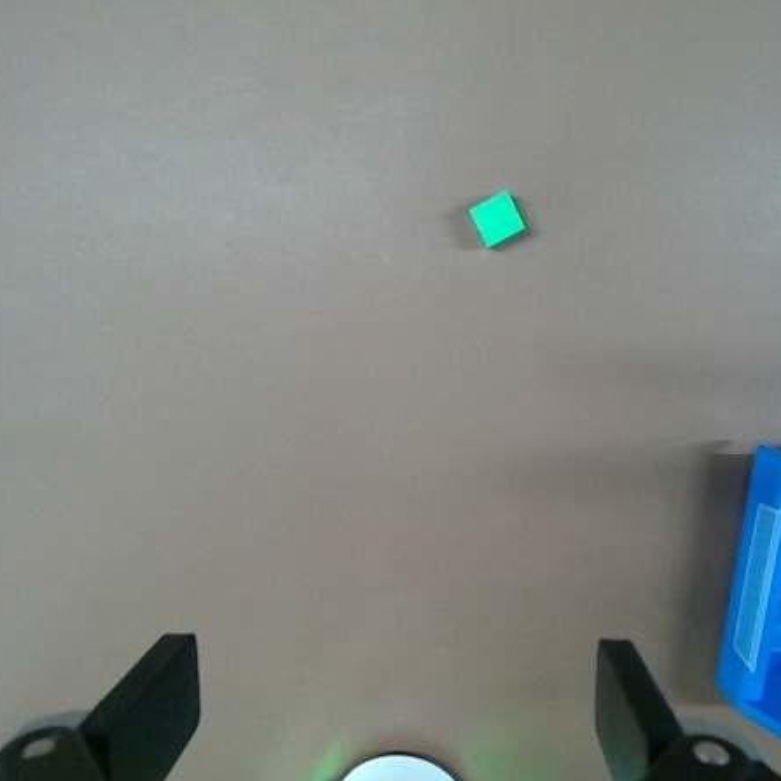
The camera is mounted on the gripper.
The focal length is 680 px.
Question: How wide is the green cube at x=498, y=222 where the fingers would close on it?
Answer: 1.4 in

